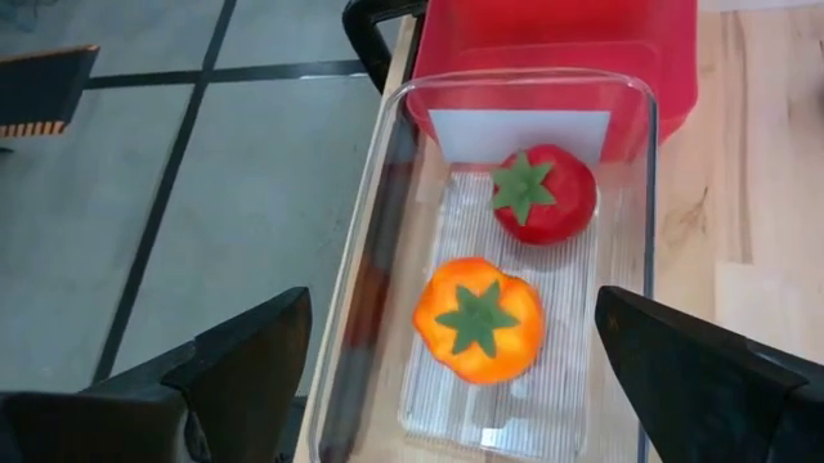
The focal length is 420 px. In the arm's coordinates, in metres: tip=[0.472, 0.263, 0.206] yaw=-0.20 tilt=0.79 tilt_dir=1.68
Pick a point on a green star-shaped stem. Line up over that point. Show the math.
Green star-shaped stem: at (479, 317)
Going straight down, the gripper lands at: (512, 364)
Gap right in the picture: about -0.015 m
Gap up in the picture: about 0.025 m
Picture right, in the arm's axes = (cos(yaw), sin(yaw)) = (cos(-0.20), sin(-0.20)) = (0.980, -0.199)
Picture up, in the arm's axes = (-sin(yaw), cos(yaw)) = (0.199, 0.980)
Move = gap right * picture right + gap up * picture up = -0.015 * (0.980, -0.199) + 0.025 * (0.199, 0.980) = (-0.010, 0.027) m
New position = tip + move = (0.472, 0.263) + (-0.010, 0.027) = (0.462, 0.290) m
Length of the move = sqrt((-0.010)^2 + 0.027^2) = 0.029 m
Lined up before the move (within 0.02 m)? 0.029 >= 0.02, so no
